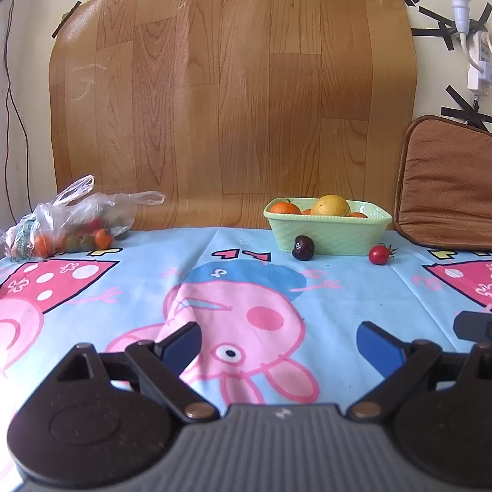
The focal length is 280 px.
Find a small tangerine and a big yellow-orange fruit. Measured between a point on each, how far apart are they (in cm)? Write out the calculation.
Small tangerine: at (284, 207), depth ≈ 35.9 cm
Big yellow-orange fruit: at (331, 205), depth ≈ 37.6 cm
Difference in the image plane ≈ 6.4 cm
Depth difference = 37.6 − 35.9 = 1.7 cm
Straight-line distance = √(difference in the image plane² + depth difference²) = √(6.4² + 1.7²) = 6.6 cm
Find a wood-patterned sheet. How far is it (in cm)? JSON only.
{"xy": [238, 114], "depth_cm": 43.9}
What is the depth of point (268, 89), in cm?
41.6
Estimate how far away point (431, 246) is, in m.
0.40
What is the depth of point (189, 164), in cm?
48.1
